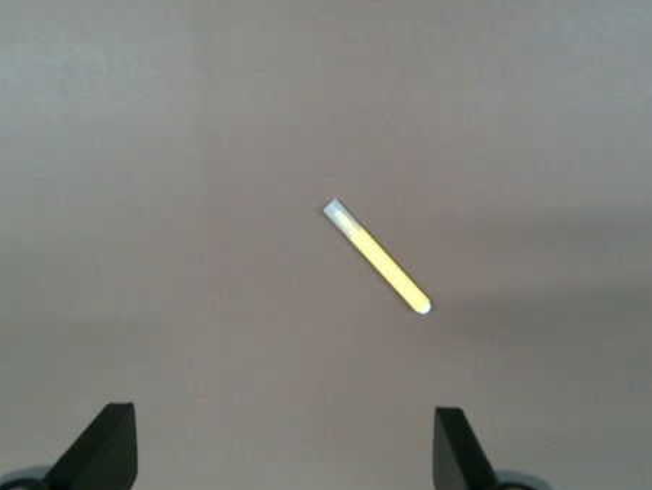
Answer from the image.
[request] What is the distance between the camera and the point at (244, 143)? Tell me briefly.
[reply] 0.489m from the camera.
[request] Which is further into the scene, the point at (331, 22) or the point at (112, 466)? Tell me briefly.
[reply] My answer is the point at (331, 22).
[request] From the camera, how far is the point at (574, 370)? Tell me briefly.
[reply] Maybe 0.532m.
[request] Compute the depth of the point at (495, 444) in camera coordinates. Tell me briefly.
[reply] Roughly 0.549m from the viewpoint.
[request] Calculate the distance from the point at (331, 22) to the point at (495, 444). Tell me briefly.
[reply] ~0.420m
